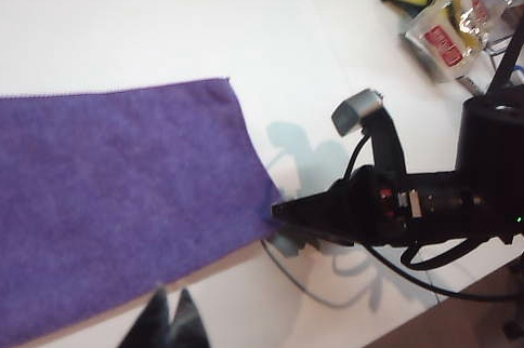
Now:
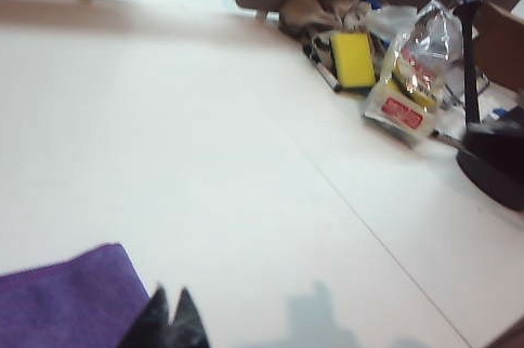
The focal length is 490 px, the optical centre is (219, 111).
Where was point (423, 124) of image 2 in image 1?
[460, 65]
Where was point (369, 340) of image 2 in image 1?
[355, 273]
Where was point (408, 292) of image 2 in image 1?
hidden
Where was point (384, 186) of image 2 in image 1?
[402, 118]
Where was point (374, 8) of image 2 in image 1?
out of view
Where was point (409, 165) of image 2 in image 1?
[429, 103]
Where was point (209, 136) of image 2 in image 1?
[248, 12]
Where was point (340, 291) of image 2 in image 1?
hidden
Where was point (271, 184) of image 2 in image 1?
[299, 86]
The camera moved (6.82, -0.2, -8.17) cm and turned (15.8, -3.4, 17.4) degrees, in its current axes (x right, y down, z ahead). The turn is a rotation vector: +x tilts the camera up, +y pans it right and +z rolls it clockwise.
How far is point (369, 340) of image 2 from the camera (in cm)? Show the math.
Same point in image 1: (355, 273)
Lens distortion: small
With the camera's turn undone = (355, 273) rotated by (-15.8, 3.4, -17.4) degrees = (479, 382)
Parallax in x = 479 - 369 = 110 px
Pixels from centre = 479 - 219 = 260 px
Depth = (focal length · move right - pixels from centre · move ahead) / parallax = (490 · 6.82 - 260 · (-8.17)) / 110 = (3341.8 - (-2124.2)) / 110 = 5466 / 110 = 49.7 cm
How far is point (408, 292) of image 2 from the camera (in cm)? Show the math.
Same point in image 1: hidden, so can't triangulate
Estimated depth ≈ 57.9 cm
